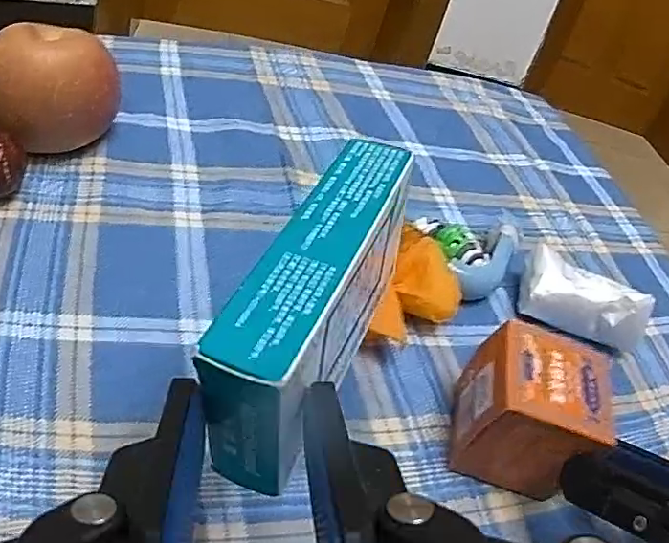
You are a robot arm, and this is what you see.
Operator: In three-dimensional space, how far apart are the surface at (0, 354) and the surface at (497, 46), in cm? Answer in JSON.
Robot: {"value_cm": 180.1}
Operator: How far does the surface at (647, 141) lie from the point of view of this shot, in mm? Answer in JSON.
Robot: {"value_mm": 2279}
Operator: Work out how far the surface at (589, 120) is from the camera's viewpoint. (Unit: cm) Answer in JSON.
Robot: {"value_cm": 217.8}
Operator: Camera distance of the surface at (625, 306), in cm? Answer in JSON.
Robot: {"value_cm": 27.6}
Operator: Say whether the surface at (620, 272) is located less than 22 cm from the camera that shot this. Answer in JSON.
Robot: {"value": false}
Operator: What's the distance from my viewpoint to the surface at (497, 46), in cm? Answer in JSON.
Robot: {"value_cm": 170.5}
